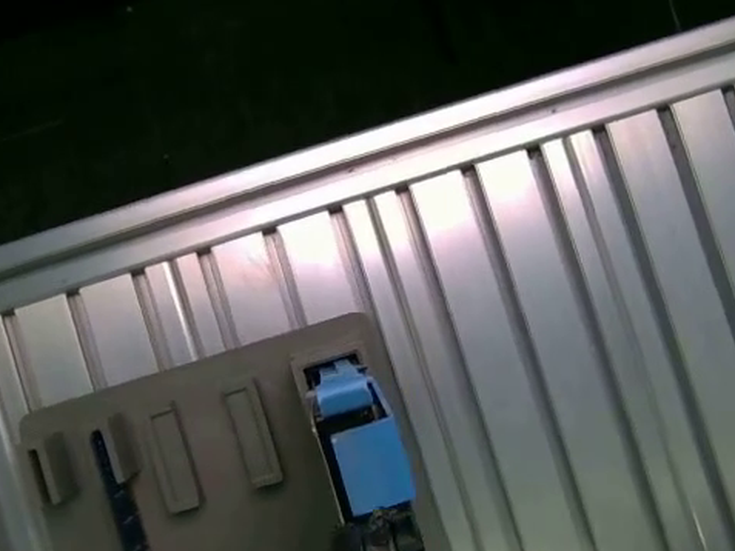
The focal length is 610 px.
Question: Estimate, in the real 3D scene, the distance from the surface at (x=341, y=120) to the surface at (x=598, y=471).
Answer: around 94.0 centimeters

Question: Given the surface at (x=136, y=379) and the surface at (x=341, y=120), return the one closer to the camera.
Answer: the surface at (x=136, y=379)

Question: For this image, determine the depth of the surface at (x=598, y=471).
Answer: around 35.3 centimeters

Question: How far would I have to move to get from the surface at (x=618, y=263) to the surface at (x=438, y=131) in a straight line?
Answer: around 12.9 centimeters

Question: please estimate depth for the surface at (x=438, y=131)
Answer: around 35.8 centimeters

Question: How far is the surface at (x=617, y=504) from the surface at (x=136, y=379)?
Answer: around 28.1 centimeters

Question: How far is the surface at (x=617, y=504) from me, looking through this camera?
Answer: around 35.3 centimeters

Question: From the camera, how far is the surface at (x=618, y=263)?
Answer: around 36.1 centimeters

